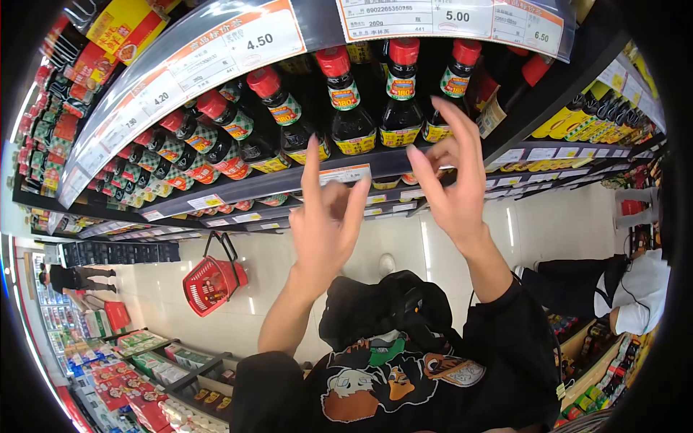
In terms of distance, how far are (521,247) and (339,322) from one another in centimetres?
156.0

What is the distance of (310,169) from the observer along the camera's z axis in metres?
0.221

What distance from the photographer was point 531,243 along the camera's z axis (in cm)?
127.7

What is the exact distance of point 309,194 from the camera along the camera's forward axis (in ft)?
0.728

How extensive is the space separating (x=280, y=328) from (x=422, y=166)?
310mm

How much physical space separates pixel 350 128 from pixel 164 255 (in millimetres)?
1868

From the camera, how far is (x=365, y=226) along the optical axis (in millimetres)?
1345

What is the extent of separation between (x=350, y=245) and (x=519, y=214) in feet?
8.858

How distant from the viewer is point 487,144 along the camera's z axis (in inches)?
11.60

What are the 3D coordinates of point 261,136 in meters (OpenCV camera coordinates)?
(-0.109, -0.105, 0.292)

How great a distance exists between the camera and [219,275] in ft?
4.587

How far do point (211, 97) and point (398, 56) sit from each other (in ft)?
0.658

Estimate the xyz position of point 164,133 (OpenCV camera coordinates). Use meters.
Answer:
(-0.279, -0.124, 0.259)

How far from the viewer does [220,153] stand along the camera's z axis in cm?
31.3

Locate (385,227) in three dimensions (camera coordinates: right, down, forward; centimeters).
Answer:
(28.4, 10.2, 130.9)

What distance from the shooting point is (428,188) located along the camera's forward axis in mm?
223

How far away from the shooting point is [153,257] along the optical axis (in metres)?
1.267

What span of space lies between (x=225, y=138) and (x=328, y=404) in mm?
417
